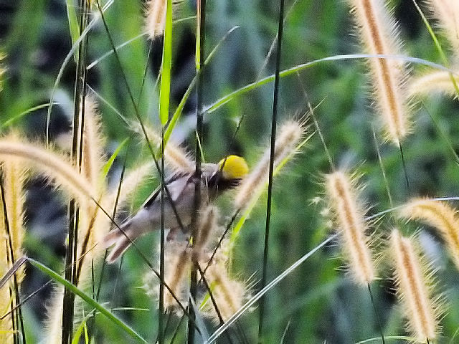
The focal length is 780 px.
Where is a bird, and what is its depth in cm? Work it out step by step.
Position in the image: (180, 202)
Edge pixels: (105, 248), (244, 160)
Span in pixels = √((244 − 105)² + (248 − 160)²) = 165 px
Actual span ≈ 14.2 cm
Depth = focal length × actual span ÷ span in pixels = 780 × 14.2 ÷ 165 = 67.1 cm
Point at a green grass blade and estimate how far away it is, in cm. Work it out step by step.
Position in the image: (312, 64)
Edge pixels: (204, 110), (454, 71)
Span in pixels = √((454 − 204)² + (110 − 71)²) = 253 px
Actual span ≈ 19.1 cm
Depth = focal length × actual span ÷ span in pixels = 780 × 19.1 ÷ 253 = 58.9 cm
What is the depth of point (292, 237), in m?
0.901
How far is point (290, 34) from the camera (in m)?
0.886
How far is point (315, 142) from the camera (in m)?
0.894
